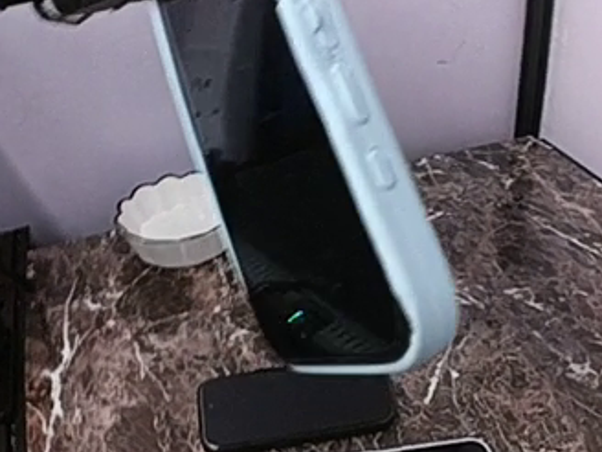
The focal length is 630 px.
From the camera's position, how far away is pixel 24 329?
1.909 ft

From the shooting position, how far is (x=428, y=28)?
792 mm

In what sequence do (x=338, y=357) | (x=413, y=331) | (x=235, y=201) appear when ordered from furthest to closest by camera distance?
(x=235, y=201) → (x=338, y=357) → (x=413, y=331)

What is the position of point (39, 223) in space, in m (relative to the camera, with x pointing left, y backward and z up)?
(0.329, -0.745, 0.004)

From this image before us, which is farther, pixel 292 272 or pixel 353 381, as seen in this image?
pixel 353 381

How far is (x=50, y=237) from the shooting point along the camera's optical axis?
76.0cm

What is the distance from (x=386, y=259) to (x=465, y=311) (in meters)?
0.494

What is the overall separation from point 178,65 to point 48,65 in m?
0.567

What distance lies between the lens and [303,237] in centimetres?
12.8

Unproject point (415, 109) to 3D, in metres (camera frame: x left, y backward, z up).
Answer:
(-0.157, -0.847, 0.161)

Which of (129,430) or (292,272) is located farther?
(129,430)

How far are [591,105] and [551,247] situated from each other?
0.872 ft

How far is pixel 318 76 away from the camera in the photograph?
0.348 ft

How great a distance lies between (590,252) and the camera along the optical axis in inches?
24.78

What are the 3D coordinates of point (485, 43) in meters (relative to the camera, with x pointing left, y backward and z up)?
(-0.256, -0.832, 0.258)

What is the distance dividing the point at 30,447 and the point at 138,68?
432mm

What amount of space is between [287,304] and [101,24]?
611mm

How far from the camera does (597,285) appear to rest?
1.914 ft

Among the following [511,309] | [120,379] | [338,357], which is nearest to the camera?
[338,357]

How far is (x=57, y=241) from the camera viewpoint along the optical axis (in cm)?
76.6

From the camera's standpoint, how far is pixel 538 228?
26.43 inches

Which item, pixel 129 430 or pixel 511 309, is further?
pixel 511 309

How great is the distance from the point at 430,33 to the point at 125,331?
53.6 cm
